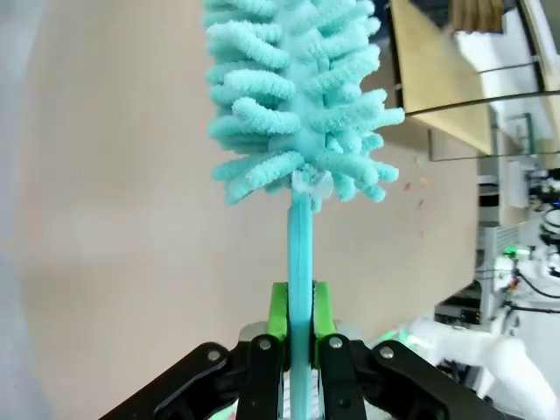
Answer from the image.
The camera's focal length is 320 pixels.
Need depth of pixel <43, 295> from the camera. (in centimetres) 26.3
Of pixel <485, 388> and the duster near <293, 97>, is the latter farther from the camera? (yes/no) No
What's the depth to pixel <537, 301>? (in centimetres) 194.2
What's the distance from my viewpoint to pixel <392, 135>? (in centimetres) 61.7
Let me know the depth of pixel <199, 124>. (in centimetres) 37.1
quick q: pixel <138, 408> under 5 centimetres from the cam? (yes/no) No
